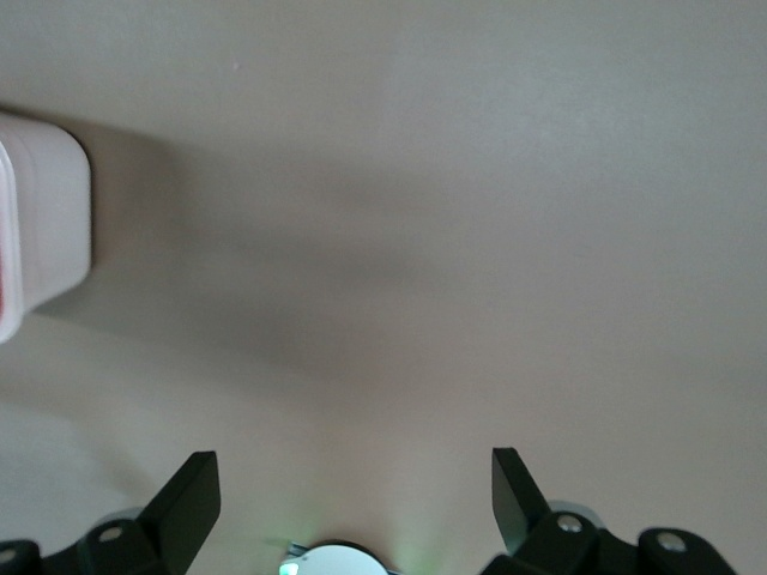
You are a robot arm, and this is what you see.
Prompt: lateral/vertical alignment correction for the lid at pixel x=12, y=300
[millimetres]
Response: 345 to the left / 17 up

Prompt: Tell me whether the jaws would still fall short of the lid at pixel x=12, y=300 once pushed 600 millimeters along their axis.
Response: no

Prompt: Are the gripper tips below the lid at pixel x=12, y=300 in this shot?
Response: yes

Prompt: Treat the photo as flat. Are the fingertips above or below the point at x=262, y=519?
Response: above

